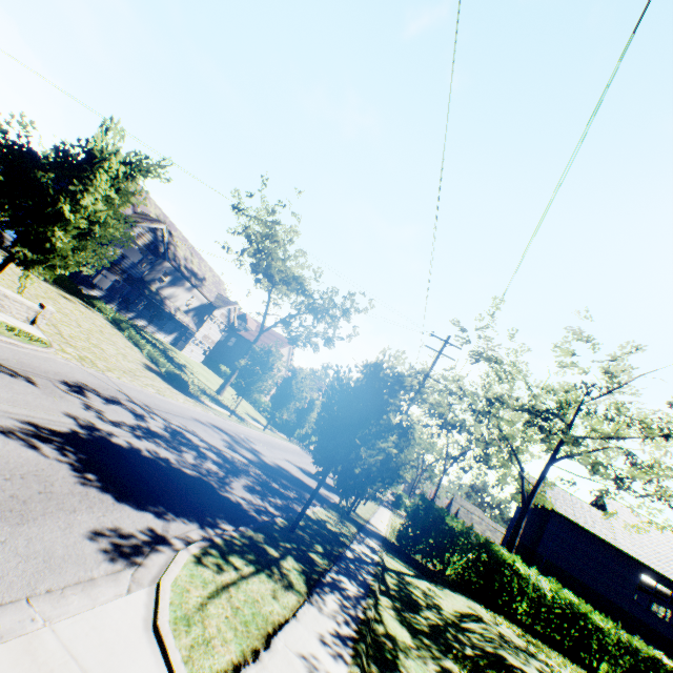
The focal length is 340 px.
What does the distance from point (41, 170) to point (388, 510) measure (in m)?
37.9

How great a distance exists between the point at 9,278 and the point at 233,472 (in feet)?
51.2

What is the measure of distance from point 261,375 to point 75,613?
21.7 metres

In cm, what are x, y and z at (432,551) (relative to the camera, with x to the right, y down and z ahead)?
(524, 1170, 1831)

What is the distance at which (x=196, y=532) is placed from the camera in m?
6.68

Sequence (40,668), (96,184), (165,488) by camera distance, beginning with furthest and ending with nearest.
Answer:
(96,184)
(165,488)
(40,668)

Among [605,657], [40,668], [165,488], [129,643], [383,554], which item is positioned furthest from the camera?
[605,657]

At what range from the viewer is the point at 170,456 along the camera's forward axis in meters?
9.69

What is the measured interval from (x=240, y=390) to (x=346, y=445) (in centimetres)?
1698

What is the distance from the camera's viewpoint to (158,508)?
661 centimetres

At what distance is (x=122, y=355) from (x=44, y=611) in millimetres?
18787

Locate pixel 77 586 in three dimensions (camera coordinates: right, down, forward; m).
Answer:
(-2.95, 2.84, 3.83)

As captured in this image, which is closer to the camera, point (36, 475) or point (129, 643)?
point (129, 643)

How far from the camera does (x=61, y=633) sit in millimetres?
3234

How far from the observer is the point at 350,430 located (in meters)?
9.53

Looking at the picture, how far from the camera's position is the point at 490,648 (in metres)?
10.5

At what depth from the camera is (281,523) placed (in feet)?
33.0

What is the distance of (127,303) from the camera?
32.6 meters

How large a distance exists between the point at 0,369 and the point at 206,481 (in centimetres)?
567

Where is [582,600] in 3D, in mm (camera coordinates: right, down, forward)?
(12074, 13005, 16547)

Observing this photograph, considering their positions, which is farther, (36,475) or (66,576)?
(36,475)

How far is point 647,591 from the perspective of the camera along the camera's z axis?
32.8m
